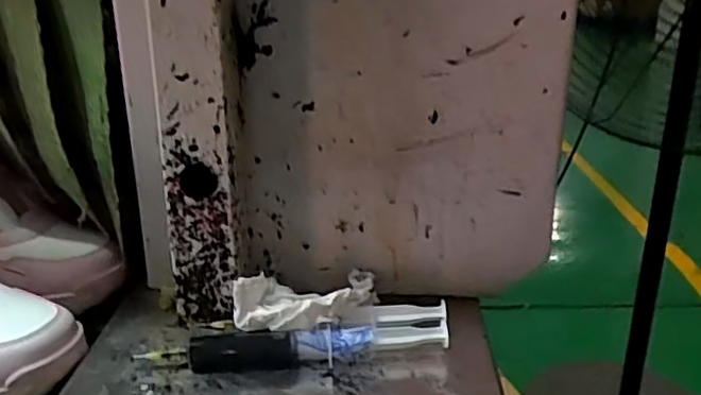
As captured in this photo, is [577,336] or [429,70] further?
[577,336]

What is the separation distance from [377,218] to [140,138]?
0.156 metres

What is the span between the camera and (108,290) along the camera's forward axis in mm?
470

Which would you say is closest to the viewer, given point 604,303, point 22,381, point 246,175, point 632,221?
point 22,381

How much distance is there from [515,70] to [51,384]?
0.321 metres

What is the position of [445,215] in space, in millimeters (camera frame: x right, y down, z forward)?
(61, 11, 438)

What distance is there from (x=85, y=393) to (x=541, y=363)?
1954mm

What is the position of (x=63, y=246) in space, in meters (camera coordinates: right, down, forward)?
(-0.201, 0.035, 0.473)

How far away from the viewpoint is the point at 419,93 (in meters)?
0.408

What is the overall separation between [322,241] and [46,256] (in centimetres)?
19.2

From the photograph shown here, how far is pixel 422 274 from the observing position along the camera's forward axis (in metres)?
0.454

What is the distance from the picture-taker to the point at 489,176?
425mm

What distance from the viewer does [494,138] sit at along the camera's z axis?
41.5 cm

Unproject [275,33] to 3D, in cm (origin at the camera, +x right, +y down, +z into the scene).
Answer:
(-4.4, -9.6, 39.8)

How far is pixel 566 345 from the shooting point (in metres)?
2.103

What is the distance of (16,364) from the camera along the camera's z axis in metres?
0.369

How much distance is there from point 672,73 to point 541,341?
1.147m

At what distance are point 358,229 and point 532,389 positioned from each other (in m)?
1.291

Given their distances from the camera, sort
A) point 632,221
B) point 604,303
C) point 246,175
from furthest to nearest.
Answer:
point 632,221 > point 604,303 > point 246,175

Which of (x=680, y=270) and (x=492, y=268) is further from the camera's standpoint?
(x=680, y=270)

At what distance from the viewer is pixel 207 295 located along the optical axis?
0.419 metres

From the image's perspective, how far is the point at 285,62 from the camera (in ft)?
1.329
